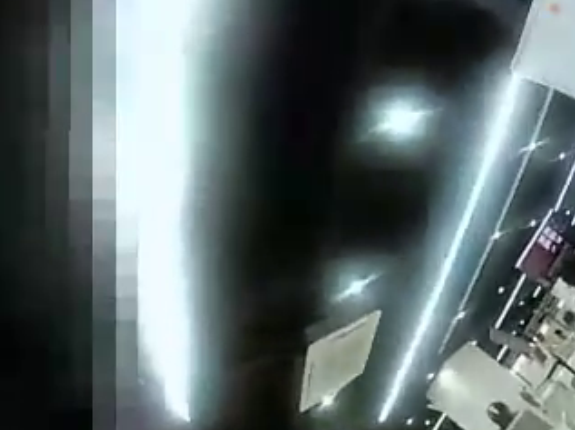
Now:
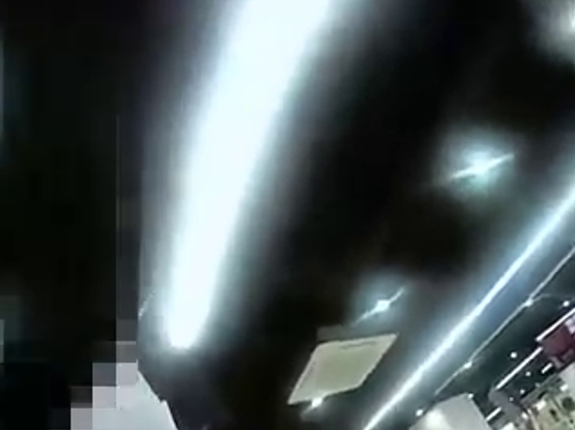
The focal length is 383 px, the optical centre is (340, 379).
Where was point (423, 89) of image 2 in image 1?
[318, 66]
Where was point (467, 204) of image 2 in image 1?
[405, 160]
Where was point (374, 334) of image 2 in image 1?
[359, 316]
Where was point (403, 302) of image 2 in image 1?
[375, 276]
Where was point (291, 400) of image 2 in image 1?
[302, 408]
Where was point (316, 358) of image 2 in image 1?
[312, 359]
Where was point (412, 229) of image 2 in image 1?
[358, 203]
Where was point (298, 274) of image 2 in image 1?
[264, 286]
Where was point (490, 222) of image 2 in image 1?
[433, 169]
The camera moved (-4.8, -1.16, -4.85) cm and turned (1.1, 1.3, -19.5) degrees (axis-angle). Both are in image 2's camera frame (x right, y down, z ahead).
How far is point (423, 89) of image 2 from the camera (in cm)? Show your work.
In image 1: (318, 66)
Lens distortion: too large to triangulate
Estimated depth ≈ 185.6 cm
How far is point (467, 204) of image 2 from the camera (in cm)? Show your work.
In image 1: (405, 160)
Lens distortion: too large to triangulate
Estimated depth ≈ 279.0 cm
